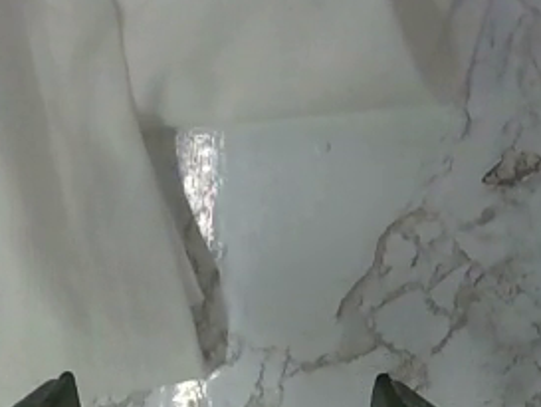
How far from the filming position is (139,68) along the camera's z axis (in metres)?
0.198

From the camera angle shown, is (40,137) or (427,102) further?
(40,137)

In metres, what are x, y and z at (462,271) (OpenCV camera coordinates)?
(0.044, 0.016, 0.182)

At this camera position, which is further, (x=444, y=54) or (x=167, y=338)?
(x=167, y=338)

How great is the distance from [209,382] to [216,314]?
1.8 cm

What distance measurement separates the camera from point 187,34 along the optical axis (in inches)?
7.63

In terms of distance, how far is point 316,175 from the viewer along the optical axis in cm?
18.8

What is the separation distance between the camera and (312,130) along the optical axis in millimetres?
188

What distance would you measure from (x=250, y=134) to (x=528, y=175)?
0.212 ft

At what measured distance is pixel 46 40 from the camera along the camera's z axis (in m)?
0.202

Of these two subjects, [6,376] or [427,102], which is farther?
[6,376]

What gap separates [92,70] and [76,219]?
3.9cm

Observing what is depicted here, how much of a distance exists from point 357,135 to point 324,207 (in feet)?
0.061

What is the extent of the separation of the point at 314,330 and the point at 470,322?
3.7 centimetres

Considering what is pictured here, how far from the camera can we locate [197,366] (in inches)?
7.87

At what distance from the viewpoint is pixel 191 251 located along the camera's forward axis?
198 millimetres

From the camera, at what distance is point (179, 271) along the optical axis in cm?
19.9

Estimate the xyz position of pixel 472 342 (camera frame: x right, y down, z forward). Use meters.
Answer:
(0.047, 0.033, 0.182)

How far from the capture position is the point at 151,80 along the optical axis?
0.197 m

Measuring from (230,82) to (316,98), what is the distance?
21 mm

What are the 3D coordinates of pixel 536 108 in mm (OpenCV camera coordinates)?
(58, -20, 175)
